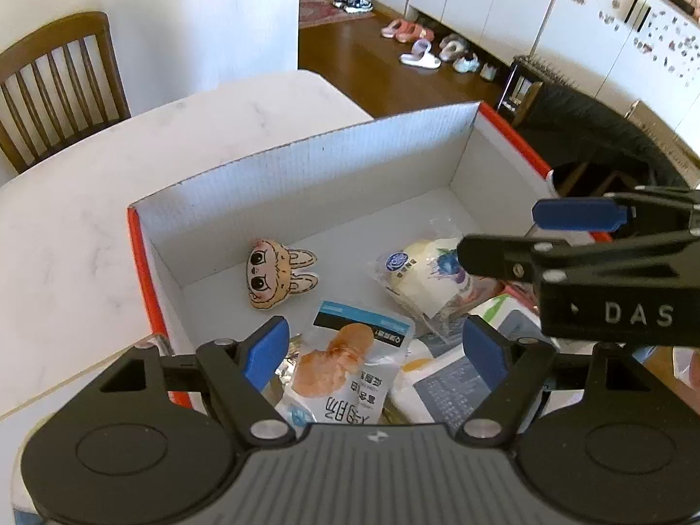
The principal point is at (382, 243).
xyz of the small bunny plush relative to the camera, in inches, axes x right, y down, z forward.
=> (-2.8, 1.1, 10.0)
